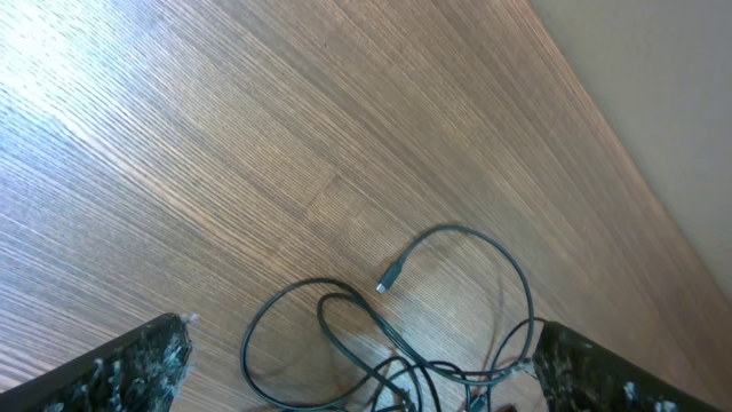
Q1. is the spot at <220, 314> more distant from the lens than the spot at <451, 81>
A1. No

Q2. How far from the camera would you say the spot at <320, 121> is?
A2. 0.303 m

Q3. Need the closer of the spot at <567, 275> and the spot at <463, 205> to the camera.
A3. The spot at <463, 205>

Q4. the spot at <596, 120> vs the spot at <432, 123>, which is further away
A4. The spot at <596, 120>

